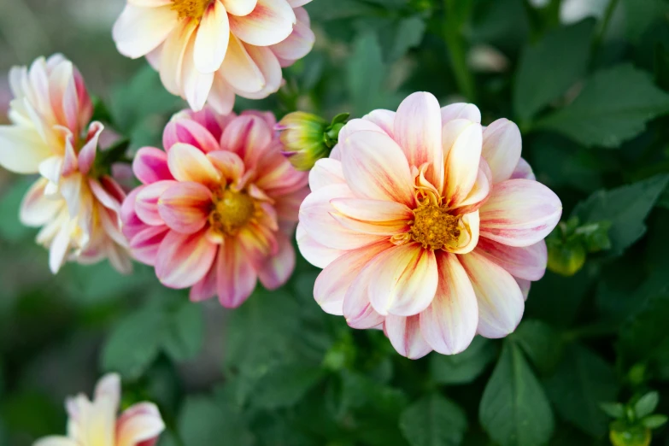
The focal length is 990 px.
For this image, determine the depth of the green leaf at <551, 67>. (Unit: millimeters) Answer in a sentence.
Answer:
In this image, the depth of the green leaf at <551, 67> is roughly 454 mm.
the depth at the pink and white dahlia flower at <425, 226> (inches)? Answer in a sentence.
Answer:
From where the picture was taken, the pink and white dahlia flower at <425, 226> is about 13.4 in away.
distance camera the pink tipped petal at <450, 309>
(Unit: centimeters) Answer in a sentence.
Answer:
From the viewpoint of this photo, the pink tipped petal at <450, 309> is 32.7 cm away.
